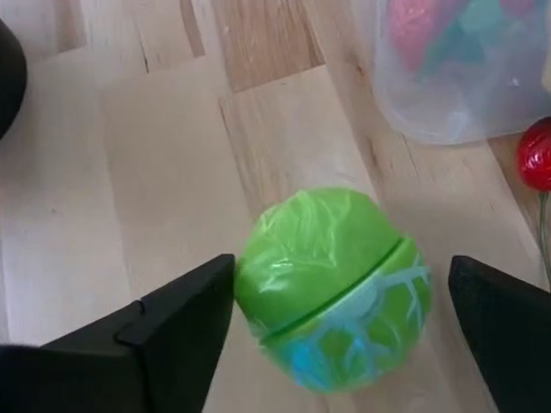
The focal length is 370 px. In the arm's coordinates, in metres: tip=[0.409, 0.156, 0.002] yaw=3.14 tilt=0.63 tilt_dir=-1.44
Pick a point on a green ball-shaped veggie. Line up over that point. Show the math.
Green ball-shaped veggie: at (332, 287)
Going straight down, the gripper lands at: (351, 274)
Offset right in the picture ≈ -0.004 m
Offset up in the picture ≈ -0.005 m
Picture right, in the arm's axes = (cos(yaw), sin(yaw)) = (cos(3.14), sin(3.14)) = (-1.000, 0.002)
Picture up, in the arm's axes = (-sin(yaw), cos(yaw)) = (-0.002, -1.000)
Move = offset right × picture right + offset up × picture up = -0.004 × (-1.000, 0.002) + (-0.005) × (-0.002, -1.000) = (0.004, 0.005) m
Goal = tip + move = (0.409, 0.156) + (0.004, 0.005) = (0.413, 0.161) m
Length of the move = √(0.004² + 0.005²) = 0.006 m
Lined up before the move (within 0.02 m)? 0.006 < 0.02, so yes
